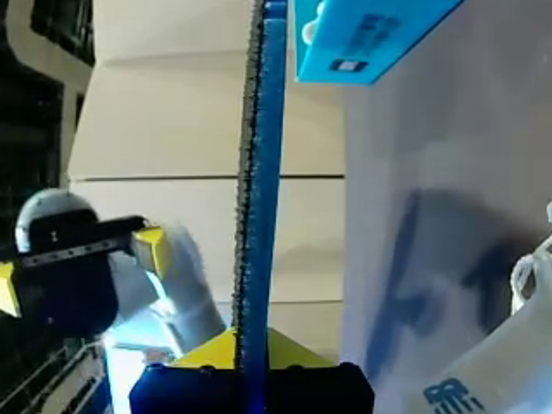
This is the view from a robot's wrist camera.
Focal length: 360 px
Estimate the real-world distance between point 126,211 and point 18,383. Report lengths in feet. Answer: 21
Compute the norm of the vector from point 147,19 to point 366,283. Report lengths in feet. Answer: 6
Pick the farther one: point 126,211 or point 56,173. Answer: point 56,173
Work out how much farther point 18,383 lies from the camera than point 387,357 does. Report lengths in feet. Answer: 15
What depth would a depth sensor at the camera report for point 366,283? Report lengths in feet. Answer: 2
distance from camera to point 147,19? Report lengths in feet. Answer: 6
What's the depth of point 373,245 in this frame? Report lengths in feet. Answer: 2
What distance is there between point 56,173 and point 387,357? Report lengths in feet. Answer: 23
